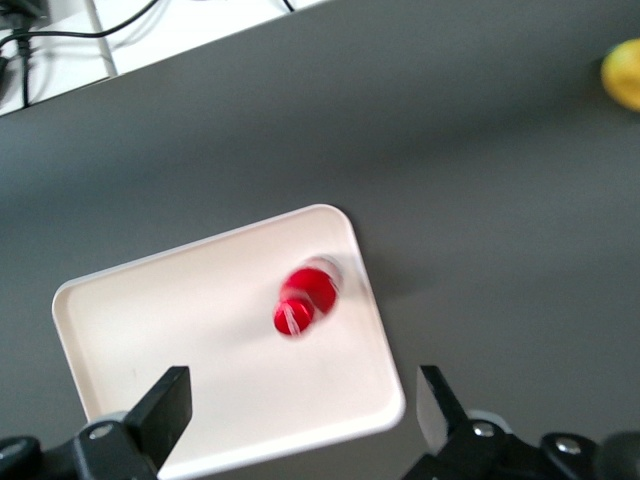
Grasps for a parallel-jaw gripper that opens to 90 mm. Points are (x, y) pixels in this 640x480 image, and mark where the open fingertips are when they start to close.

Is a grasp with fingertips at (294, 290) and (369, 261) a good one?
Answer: No

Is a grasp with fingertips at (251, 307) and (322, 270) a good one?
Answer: No

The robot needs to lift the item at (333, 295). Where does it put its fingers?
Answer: [[278, 271], [328, 338]]

